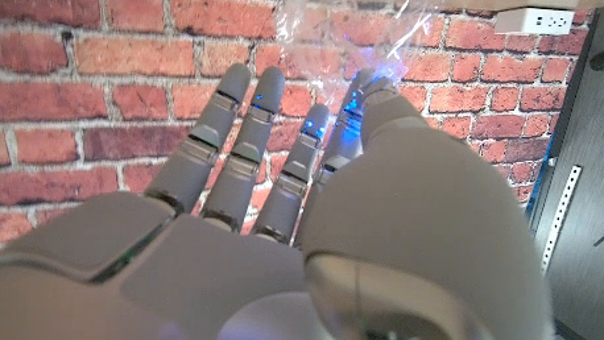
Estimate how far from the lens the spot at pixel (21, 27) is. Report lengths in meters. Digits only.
0.430
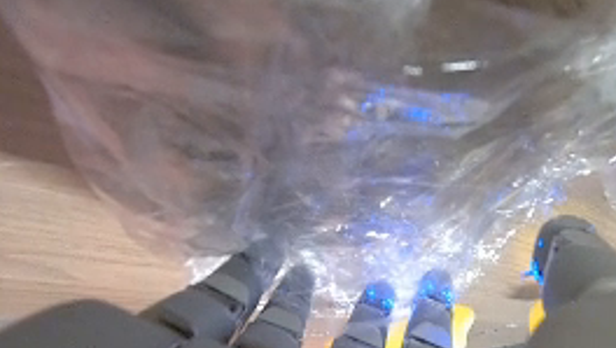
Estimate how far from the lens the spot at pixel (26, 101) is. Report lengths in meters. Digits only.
0.115
